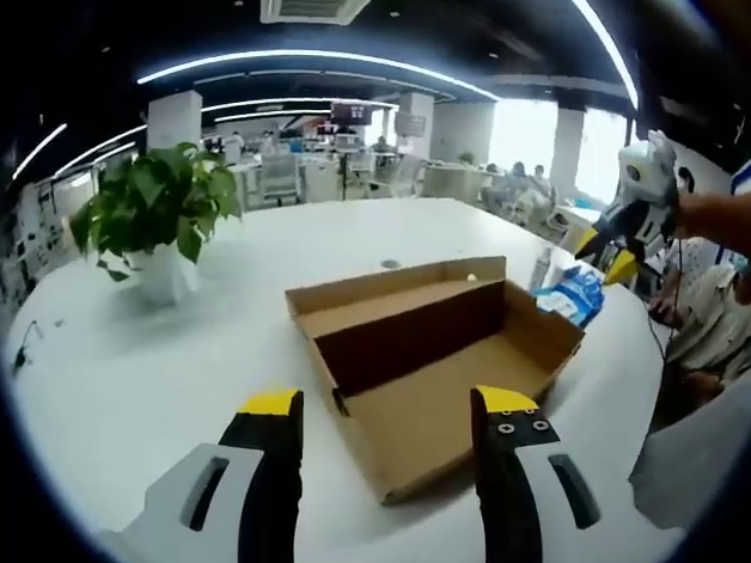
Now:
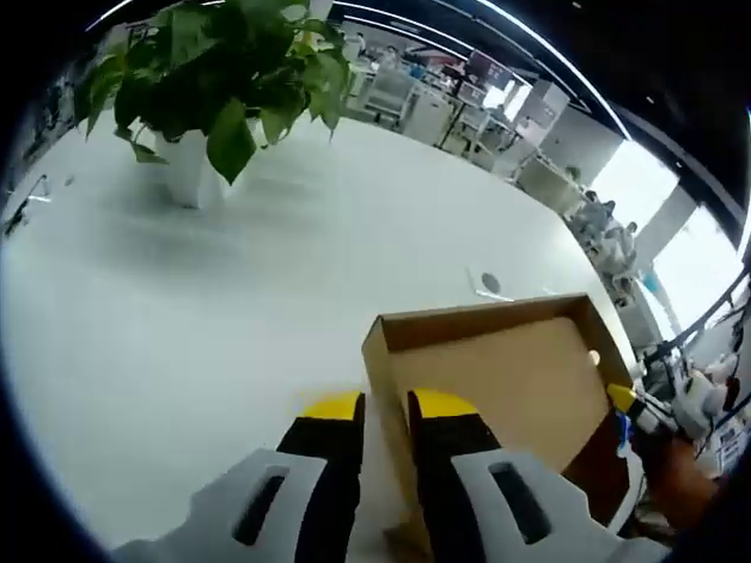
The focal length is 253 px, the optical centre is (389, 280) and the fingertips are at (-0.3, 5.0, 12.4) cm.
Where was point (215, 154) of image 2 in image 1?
[185, 249]
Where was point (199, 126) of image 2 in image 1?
[162, 240]
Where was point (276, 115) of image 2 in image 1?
[205, 219]
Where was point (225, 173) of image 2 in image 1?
[193, 260]
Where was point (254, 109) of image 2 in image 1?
[193, 219]
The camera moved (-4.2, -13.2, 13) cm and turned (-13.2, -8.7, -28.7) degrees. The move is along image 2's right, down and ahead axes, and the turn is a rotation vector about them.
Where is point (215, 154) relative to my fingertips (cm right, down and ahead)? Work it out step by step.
Match in image 1: (185, 249)
Lens distortion: too large to triangulate
Estimated depth ≈ 15.0 cm
Right of the camera ≈ -14.0 cm
Down from the camera ≈ -10.1 cm
From the fingertips = (right, down, depth) − fingertips = (-14.0, -10.1, 15.0) − (-0.3, 5.0, 12.4) = (-13.7, -15.1, 2.6) cm
Between the fingers? no
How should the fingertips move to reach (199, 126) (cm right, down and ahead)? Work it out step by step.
Match in image 1: (162, 240)
Lens distortion: too large to triangulate
Estimated depth ≈ 13.4 cm
Right of the camera ≈ -15.7 cm
Down from the camera ≈ -12.7 cm
From the fingertips = (right, down, depth) − fingertips = (-15.7, -12.7, 13.4) − (-0.3, 5.0, 12.4) = (-15.4, -17.7, 1.0) cm
Between the fingers? no
